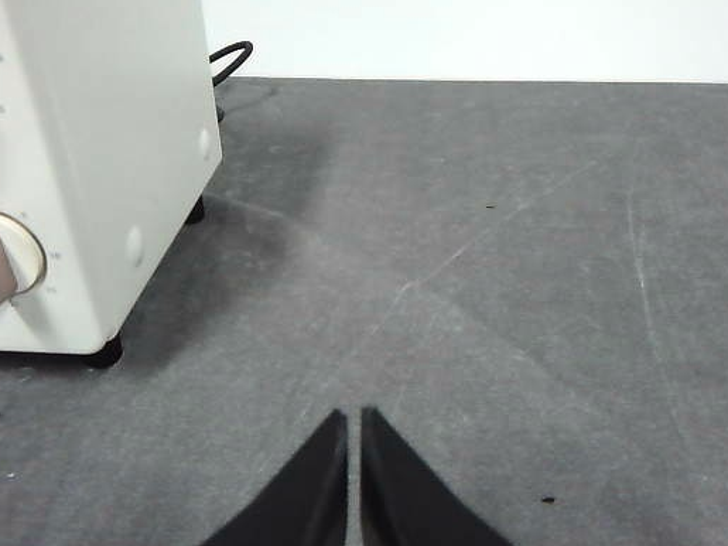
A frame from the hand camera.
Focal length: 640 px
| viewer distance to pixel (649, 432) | 27.5 cm |
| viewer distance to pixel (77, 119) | 23.6 cm |
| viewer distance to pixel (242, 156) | 51.5 cm |
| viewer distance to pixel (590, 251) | 39.6 cm |
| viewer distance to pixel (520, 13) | 63.7 cm |
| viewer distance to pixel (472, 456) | 26.2 cm |
